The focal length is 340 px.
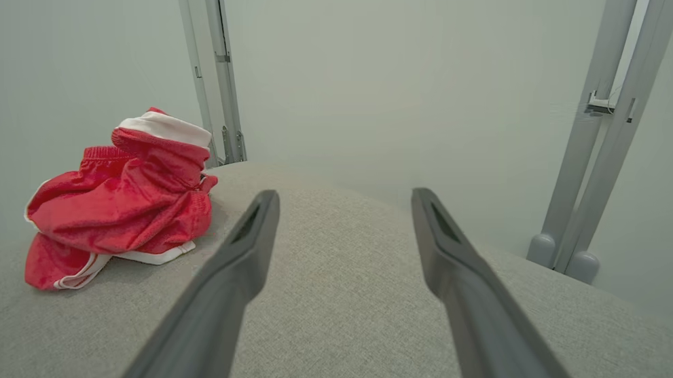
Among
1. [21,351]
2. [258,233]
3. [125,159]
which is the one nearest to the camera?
[258,233]

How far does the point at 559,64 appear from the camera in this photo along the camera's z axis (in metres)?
0.504

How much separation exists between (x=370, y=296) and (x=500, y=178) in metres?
0.440

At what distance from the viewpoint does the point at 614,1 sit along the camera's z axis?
43.4 centimetres

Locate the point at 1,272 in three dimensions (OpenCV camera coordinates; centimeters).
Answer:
(-37.4, 9.4, 36.3)

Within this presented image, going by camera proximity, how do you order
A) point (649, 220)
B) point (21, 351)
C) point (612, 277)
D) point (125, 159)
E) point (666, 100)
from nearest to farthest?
point (21, 351), point (125, 159), point (666, 100), point (649, 220), point (612, 277)

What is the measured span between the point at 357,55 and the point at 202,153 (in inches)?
19.89

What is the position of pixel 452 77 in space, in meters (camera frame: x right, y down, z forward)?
(0.219, -0.209, 0.622)

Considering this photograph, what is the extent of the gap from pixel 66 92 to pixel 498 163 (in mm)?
1019

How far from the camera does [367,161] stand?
841 mm

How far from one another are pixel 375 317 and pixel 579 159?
1.498ft

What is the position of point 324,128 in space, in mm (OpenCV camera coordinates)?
(-29, -163, 901)

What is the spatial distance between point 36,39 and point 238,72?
0.516m

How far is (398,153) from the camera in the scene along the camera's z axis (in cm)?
76.6

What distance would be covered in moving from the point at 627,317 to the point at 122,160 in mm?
536

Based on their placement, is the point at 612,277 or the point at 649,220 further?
the point at 612,277

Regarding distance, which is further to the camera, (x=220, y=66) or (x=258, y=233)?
(x=220, y=66)

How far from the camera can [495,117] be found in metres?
0.596

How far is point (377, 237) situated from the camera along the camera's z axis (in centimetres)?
39.2

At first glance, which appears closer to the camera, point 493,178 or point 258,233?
point 258,233

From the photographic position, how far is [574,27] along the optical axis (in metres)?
0.474

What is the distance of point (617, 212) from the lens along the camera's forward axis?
0.514 metres

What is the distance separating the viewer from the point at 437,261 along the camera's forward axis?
0.288ft
